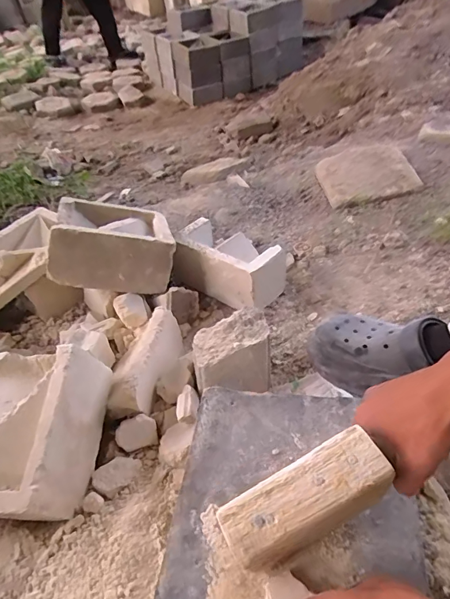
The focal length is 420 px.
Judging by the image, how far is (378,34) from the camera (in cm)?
180.4

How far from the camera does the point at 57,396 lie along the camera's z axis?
0.499m

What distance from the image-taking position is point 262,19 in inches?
94.83

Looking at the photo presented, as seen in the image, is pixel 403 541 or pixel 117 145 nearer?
pixel 403 541

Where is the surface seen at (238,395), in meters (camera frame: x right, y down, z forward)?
(0.017, 0.122, 0.537)

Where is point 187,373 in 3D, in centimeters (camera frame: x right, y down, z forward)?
(-5.5, 10.9, 61.7)

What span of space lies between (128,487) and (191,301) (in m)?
0.324

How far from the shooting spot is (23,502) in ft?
1.462

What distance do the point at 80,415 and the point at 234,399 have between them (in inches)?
7.67

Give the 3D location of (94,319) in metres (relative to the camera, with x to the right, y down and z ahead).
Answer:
(-0.230, 0.035, 0.740)

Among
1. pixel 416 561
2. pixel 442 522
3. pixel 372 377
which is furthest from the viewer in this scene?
pixel 372 377

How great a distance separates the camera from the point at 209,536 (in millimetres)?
418

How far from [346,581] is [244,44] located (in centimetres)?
254.7

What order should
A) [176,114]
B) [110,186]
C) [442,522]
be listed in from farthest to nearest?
[176,114] → [110,186] → [442,522]

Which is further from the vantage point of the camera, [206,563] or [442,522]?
[442,522]

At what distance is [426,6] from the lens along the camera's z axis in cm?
186.2

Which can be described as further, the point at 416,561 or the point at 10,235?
the point at 10,235

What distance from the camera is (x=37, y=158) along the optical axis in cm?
178.1

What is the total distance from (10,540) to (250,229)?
27.53 inches

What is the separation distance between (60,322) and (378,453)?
640 millimetres

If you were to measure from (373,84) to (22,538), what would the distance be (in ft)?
5.555

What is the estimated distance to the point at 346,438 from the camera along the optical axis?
1.152 feet

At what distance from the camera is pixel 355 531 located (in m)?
0.410
